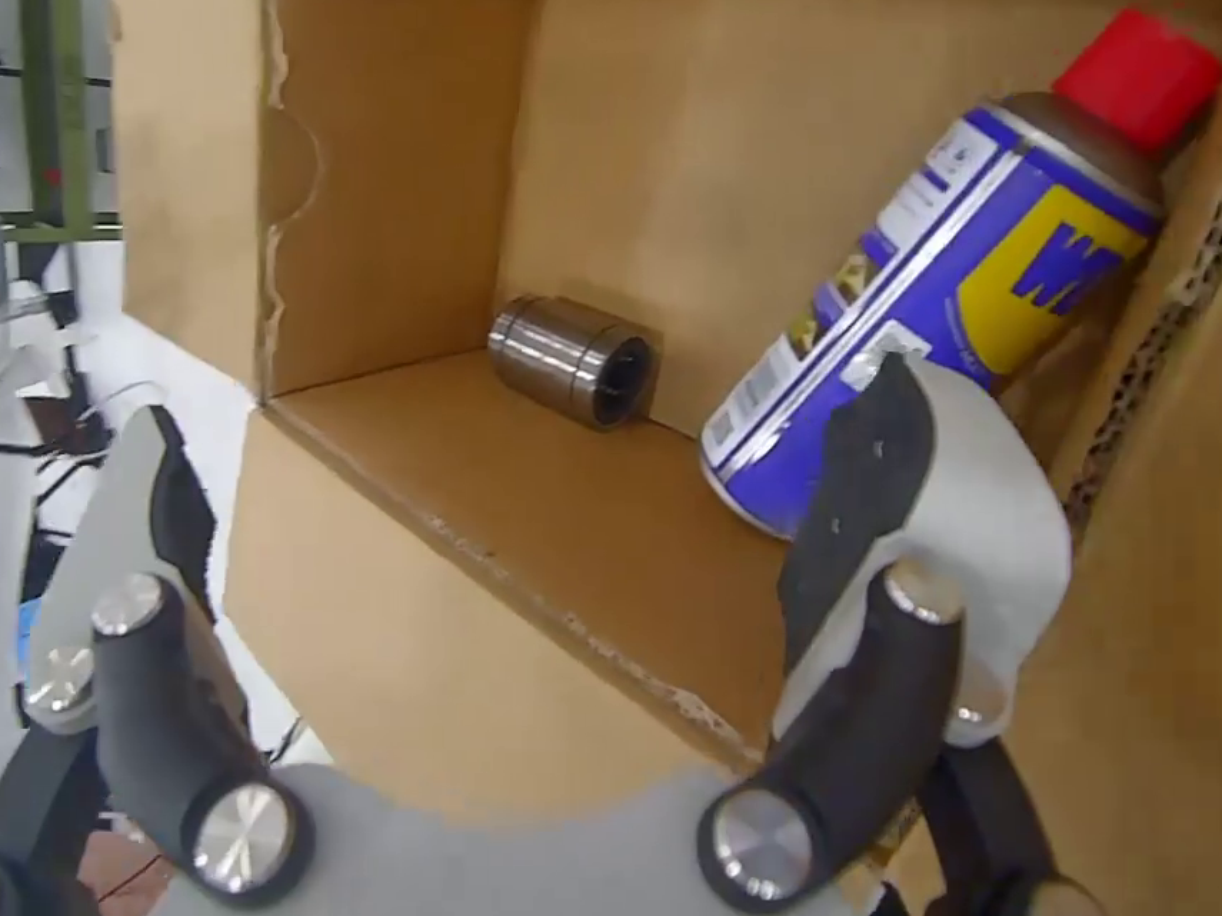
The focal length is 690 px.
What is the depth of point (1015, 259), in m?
0.188
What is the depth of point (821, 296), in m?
0.240
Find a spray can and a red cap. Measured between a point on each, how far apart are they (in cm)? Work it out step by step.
Spray can: pixel (1035, 195), depth ~ 18.0 cm
Red cap: pixel (1144, 80), depth ~ 16.6 cm
Offset in the image plane ~ 3.7 cm
Depth offset = 18.0 - 16.6 = 1.4 cm
Total distance = sqrt(offset in the image plane**2 + depth offset**2) = sqrt(3.7**2 + 1.4**2) = 4.0 cm
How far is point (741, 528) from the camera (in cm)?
27.3
